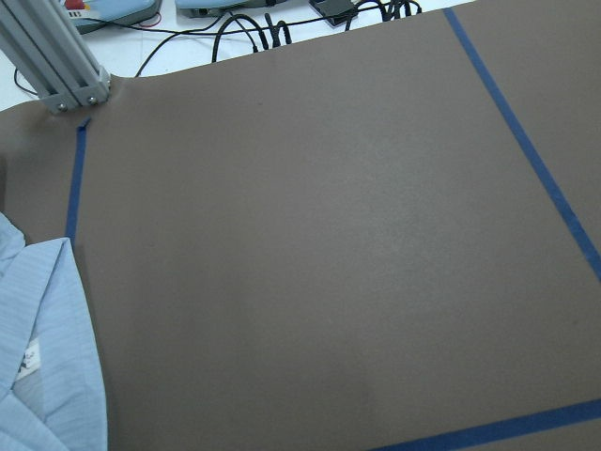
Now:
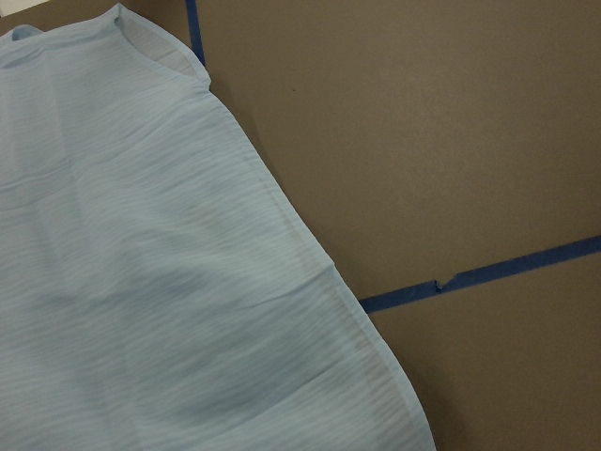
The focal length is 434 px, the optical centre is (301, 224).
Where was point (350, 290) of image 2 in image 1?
out of view
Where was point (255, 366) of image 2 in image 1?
out of view
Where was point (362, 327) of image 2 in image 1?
out of view
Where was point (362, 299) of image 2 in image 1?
out of view
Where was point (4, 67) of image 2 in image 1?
out of view
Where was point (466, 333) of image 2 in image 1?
out of view
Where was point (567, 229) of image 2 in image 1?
[373, 431]
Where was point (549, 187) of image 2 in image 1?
[365, 380]
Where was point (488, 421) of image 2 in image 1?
out of view
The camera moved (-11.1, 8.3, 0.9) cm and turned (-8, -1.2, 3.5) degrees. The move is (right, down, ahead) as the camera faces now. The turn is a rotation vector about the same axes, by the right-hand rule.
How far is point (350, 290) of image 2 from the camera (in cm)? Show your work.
In image 1: out of view, so can't triangulate
Depth ≈ 28.5 cm
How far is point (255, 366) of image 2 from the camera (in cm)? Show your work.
In image 1: out of view, so can't triangulate
Depth ≈ 27.1 cm
